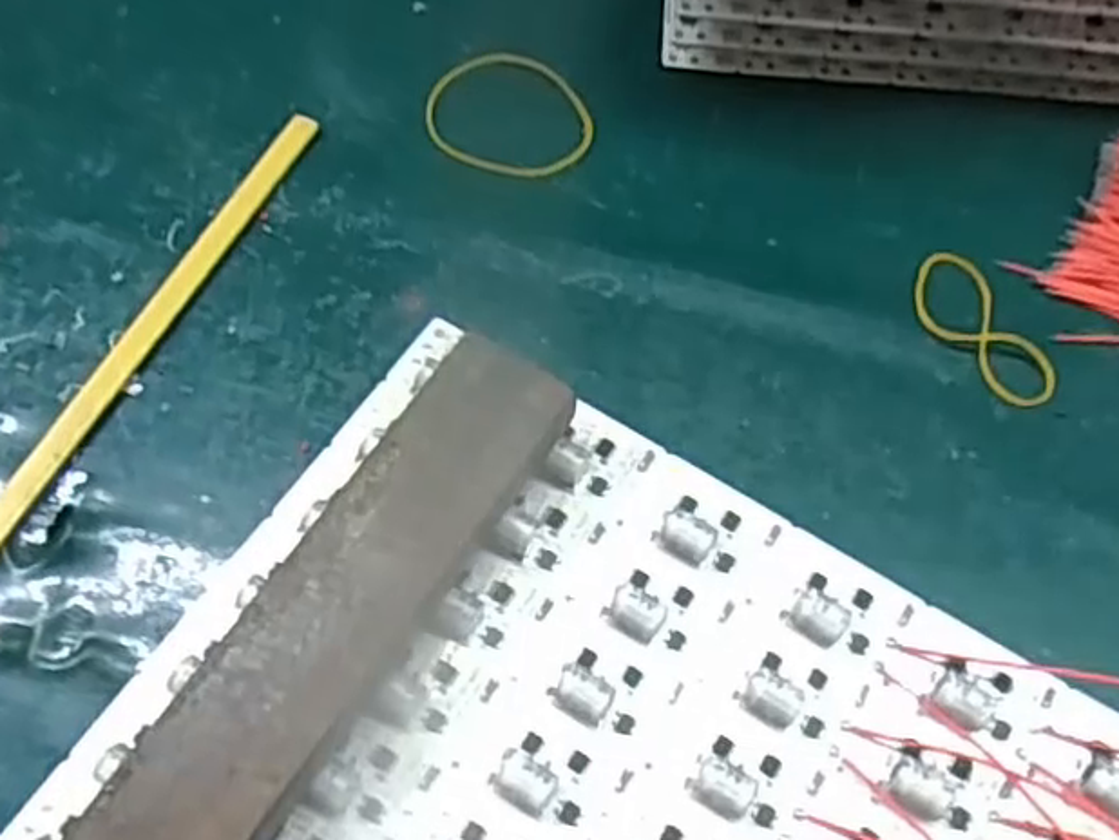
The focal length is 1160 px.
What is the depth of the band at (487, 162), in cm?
37.9
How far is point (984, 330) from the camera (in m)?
0.35
